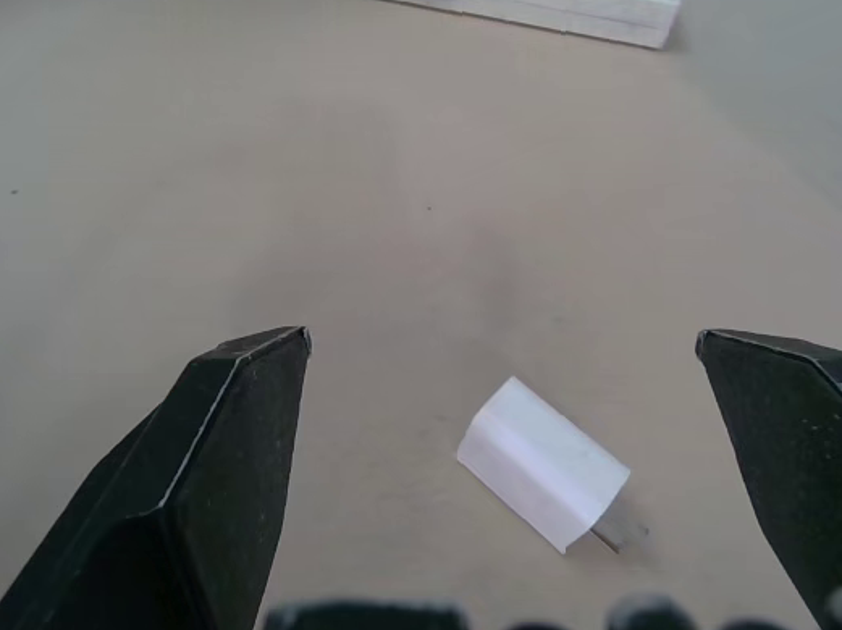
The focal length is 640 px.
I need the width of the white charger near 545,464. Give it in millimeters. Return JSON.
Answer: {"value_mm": 35}
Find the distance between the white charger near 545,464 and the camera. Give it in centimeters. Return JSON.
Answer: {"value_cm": 19.0}
